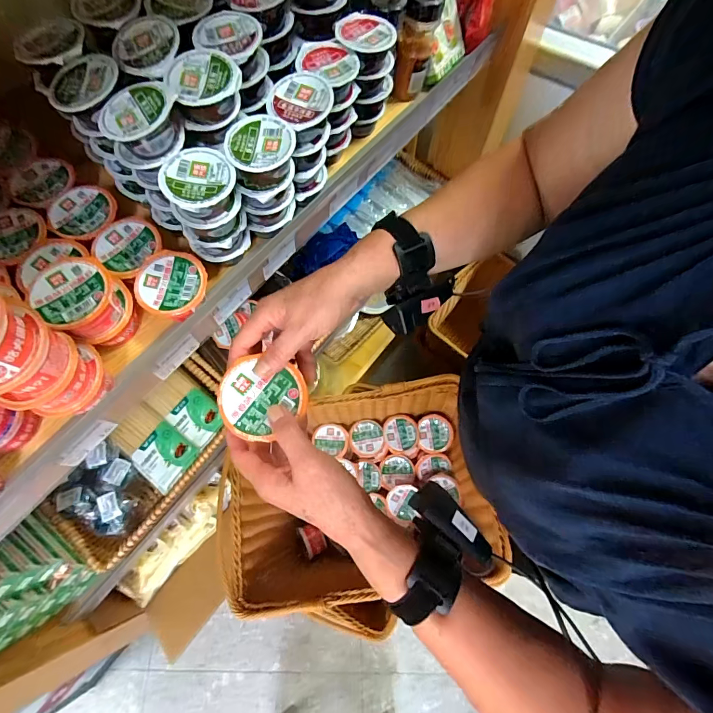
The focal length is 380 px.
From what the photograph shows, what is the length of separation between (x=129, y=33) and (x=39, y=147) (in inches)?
7.86

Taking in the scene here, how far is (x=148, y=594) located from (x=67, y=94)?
3.077 feet

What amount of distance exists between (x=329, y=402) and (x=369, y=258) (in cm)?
46.4

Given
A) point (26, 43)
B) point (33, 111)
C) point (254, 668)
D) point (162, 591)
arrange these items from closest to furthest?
point (26, 43) → point (33, 111) → point (162, 591) → point (254, 668)

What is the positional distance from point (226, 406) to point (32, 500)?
26.0 centimetres

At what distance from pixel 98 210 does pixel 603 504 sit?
0.538 metres

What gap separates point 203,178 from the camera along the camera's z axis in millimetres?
354

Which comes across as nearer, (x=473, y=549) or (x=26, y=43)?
(x=473, y=549)

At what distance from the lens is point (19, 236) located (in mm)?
401

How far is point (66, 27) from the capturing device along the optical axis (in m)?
0.360

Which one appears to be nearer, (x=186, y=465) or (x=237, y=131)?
(x=237, y=131)

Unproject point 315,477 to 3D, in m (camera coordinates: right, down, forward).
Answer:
(-0.032, 0.091, 0.288)

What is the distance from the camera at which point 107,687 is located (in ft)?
3.476

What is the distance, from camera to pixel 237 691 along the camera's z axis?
42.15 inches

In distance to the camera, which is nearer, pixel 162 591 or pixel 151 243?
pixel 151 243

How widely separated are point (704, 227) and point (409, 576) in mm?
266

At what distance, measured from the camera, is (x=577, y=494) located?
0.215 meters

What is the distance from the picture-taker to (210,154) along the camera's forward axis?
360 mm

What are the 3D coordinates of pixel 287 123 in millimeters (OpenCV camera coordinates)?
(-72, -236, 376)

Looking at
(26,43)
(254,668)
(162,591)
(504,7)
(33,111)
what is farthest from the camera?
(254,668)

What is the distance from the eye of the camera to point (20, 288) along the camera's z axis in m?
0.380

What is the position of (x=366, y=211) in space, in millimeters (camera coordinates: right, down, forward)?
(20, -341, 889)

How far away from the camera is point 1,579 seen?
0.445 m
